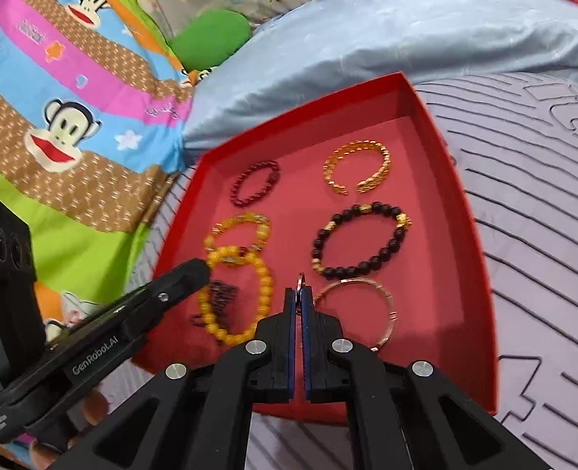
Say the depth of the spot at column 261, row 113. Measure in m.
0.396
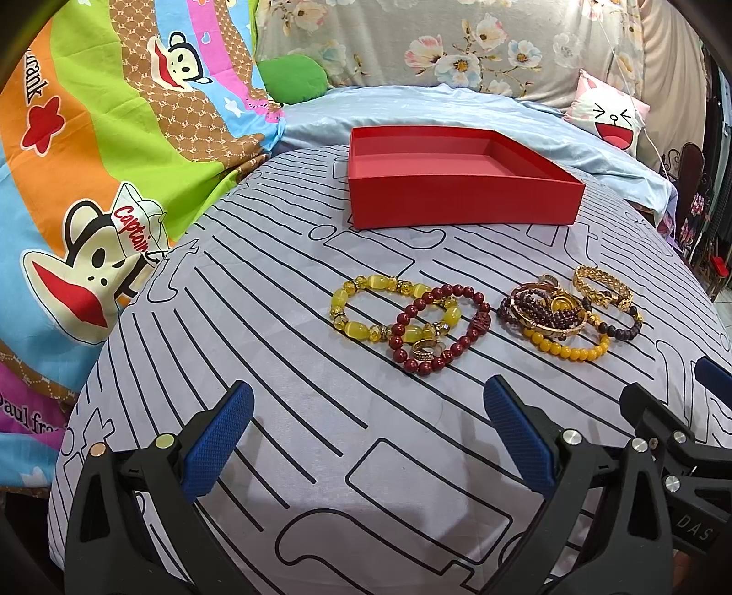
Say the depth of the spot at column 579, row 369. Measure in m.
0.133
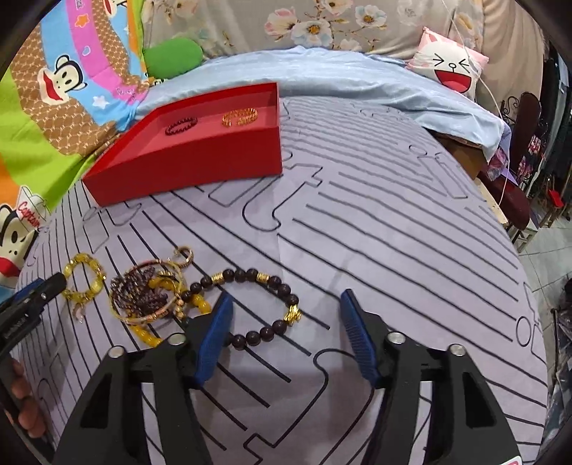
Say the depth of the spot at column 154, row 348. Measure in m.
0.065
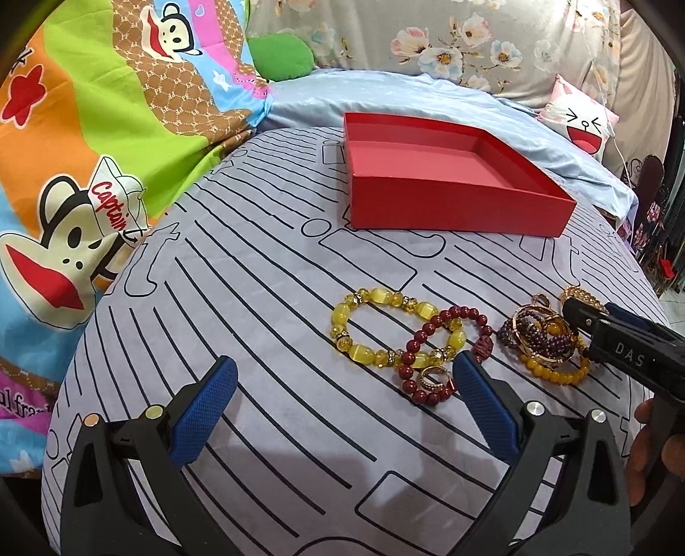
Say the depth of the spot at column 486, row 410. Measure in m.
0.076
